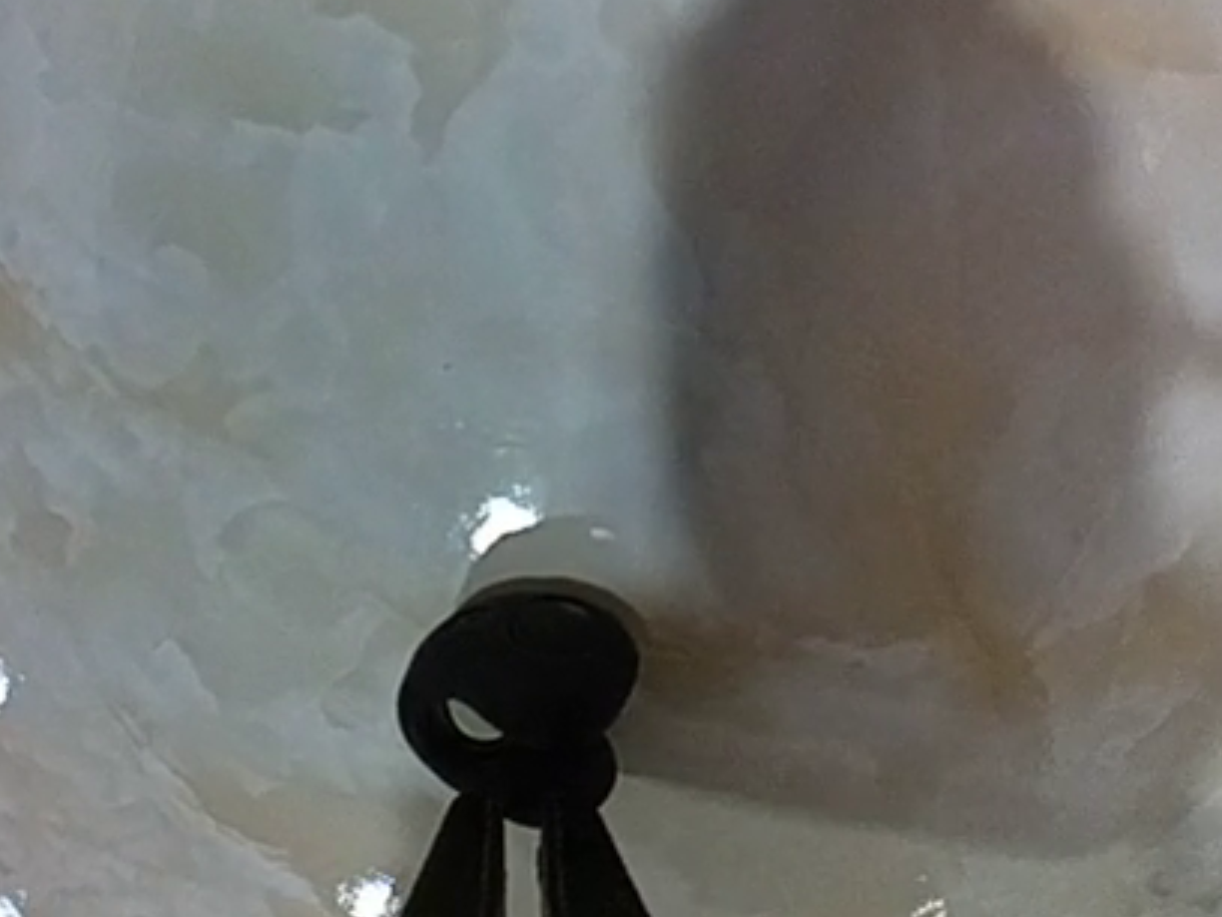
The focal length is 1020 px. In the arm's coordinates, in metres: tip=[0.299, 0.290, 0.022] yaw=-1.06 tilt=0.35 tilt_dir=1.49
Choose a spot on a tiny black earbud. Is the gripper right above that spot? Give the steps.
Tiny black earbud: at (519, 699)
Where the gripper would land: (520, 833)
Gap right in the picture ~ -0.002 m
Gap up in the picture ~ 0.010 m
Picture right, in the arm's axes = (cos(yaw), sin(yaw)) = (cos(-1.06), sin(-1.06)) = (0.489, -0.872)
Picture up, in the arm's axes = (-sin(yaw), cos(yaw)) = (0.872, 0.489)
Move = gap right * picture right + gap up * picture up = -0.002 * (0.489, -0.872) + 0.010 * (0.872, 0.489) = (0.008, 0.007) m
New position = tip + move = (0.299, 0.290) + (0.008, 0.007) = (0.307, 0.297) m
Distance to move = sqrt(0.008**2 + 0.007**2) = 0.011 m
Lined up (within 0.02 m)? 0.011 < 0.02, so yes
